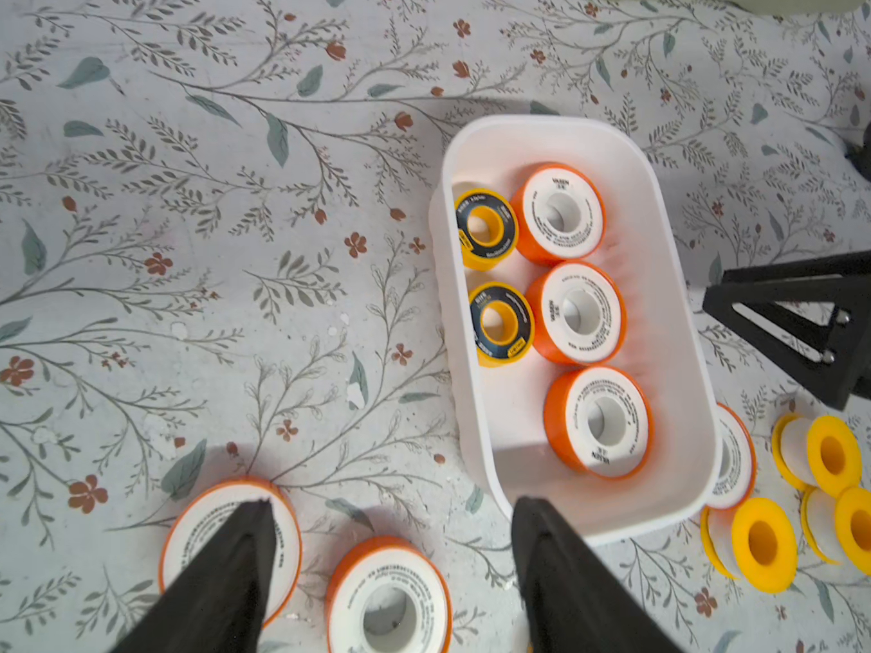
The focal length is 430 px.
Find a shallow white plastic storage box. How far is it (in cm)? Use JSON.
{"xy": [501, 146], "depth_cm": 30.6}
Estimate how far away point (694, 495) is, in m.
0.264
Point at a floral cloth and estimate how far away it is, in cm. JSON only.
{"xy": [145, 103], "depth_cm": 29.0}
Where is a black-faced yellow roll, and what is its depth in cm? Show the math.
Location: (484, 211)
Opposite edges: (480, 188), (494, 266)
Span in the image = sqrt((494 - 480)^2 + (266 - 188)^2) = 79 px
True span: about 5.5 cm
Distance = focal length * true span / span in the image = 430 * 5.5 / 79 = 29.9 cm
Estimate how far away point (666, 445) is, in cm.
29.5
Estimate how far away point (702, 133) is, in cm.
41.5
